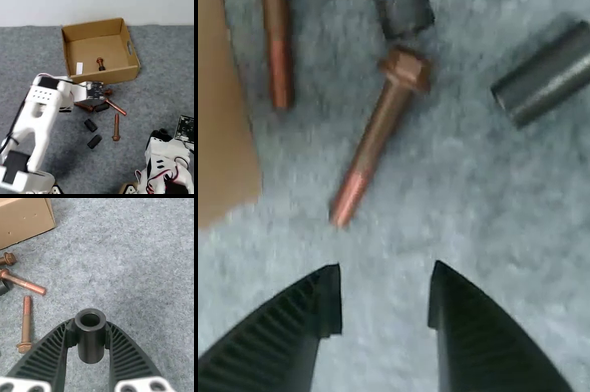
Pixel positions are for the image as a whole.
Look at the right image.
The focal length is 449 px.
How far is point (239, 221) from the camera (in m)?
0.21
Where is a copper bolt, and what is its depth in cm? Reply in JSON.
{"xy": [375, 139], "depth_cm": 16.8}
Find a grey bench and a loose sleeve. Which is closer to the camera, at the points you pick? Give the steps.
Grey bench: pixel (527, 256), depth ≈ 17.5 cm
Loose sleeve: pixel (554, 70), depth ≈ 13.8 cm
Compare the depths: 13.8 < 17.5
Answer: loose sleeve
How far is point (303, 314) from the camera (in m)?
0.11
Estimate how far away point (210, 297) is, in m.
0.23
